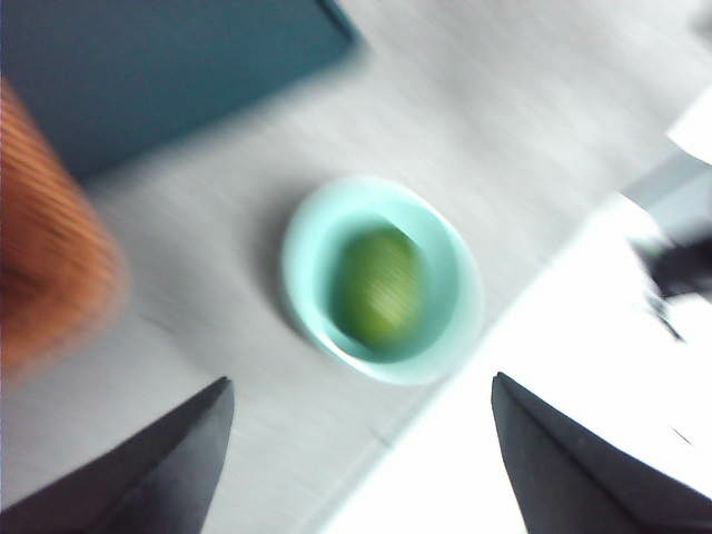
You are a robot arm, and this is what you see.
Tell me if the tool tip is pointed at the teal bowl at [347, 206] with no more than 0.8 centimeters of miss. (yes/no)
No.
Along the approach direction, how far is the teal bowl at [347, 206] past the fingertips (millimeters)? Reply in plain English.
The teal bowl at [347, 206] lies ahead of the gripper tips, along the gripper axis, by 250 millimeters.
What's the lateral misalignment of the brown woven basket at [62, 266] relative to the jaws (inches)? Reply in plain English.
The side-to-side move that centers the gripper on the brown woven basket at [62, 266] is 5.6 inches left.
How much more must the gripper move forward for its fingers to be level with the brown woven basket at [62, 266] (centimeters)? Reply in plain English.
The approach-axis offset between the TCP and the brown woven basket at [62, 266] is 11.8 centimeters.
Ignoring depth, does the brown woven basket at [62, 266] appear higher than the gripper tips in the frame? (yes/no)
Yes.
